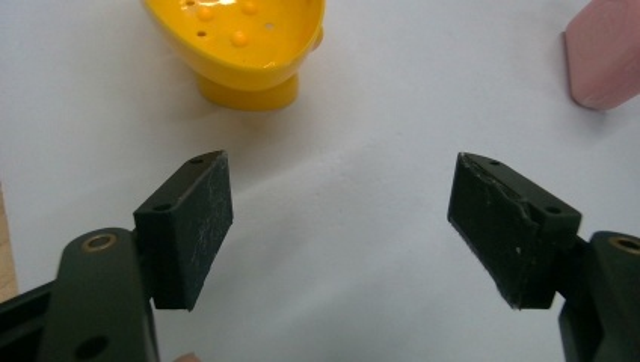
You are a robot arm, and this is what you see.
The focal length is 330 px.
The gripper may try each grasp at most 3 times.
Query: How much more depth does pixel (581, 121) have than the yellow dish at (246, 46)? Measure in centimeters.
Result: From the camera, pixel (581, 121) is more distant than the yellow dish at (246, 46) by 5.6 cm.
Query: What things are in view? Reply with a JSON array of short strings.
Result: ["yellow dish-like object with holes and bumps", "pink block-like object", "black gripper jaws", "white surface"]
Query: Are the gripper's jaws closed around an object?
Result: No, the jaws are open with nothing between them.
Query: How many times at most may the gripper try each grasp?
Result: It may try each grasp at most 3 times.
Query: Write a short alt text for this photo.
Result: An open black gripper hovers over a white surface, with other objects near the top of the view.
